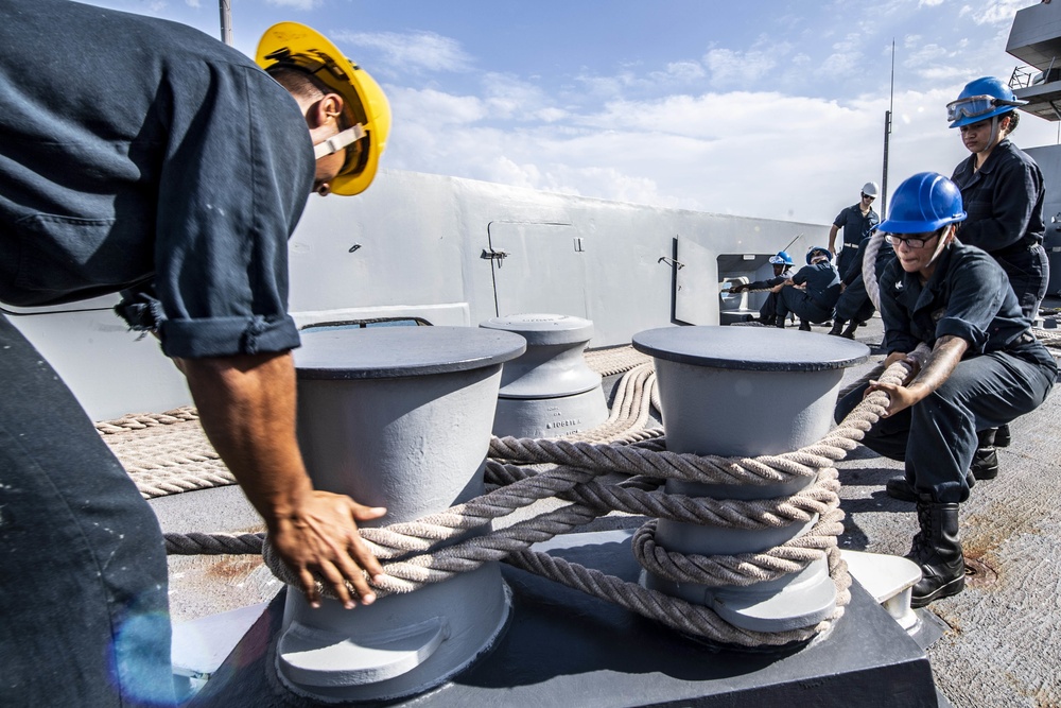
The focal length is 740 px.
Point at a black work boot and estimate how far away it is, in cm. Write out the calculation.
Position in the image: (937, 552)
Opposite edges: (936, 502), (937, 599)
Size in pixels = √((937 − 936)² + (599 − 502)²) = 97 px
True size ≈ 23.3 cm
Distance = focal length × true size / size in pixels = 740 × 23.3 / 97 = 177.8 cm
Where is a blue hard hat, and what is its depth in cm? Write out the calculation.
Position in the image: (923, 205)
Opposite edges: (877, 226), (959, 191)
Size in pixels = √((959 − 877)² + (226 − 191)²) = 89 px
True size ≈ 24.1 cm
Distance = focal length × true size / size in pixels = 740 × 24.1 / 89 = 200.4 cm
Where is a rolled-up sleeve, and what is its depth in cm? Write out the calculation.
Position in the image: (228, 212)
Opposite edges: (220, 355), (239, 66)
Size in pixels = √((239 − 220)² + (355 − 66)²) = 290 px
True size ≈ 35.2 cm
Distance = focal length × true size / size in pixels = 740 × 35.2 / 290 = 89.8 cm
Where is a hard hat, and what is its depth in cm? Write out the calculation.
Position in the image: (344, 84)
Opposite edges: (287, 22), (378, 167)
Size in pixels = √((378 − 287)² + (167 − 22)²) = 171 px
True size ≈ 28.1 cm
Distance = focal length × true size / size in pixels = 740 × 28.1 / 171 = 121.6 cm
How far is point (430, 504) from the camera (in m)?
1.151
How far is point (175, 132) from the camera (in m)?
0.897
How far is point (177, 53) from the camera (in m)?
0.913
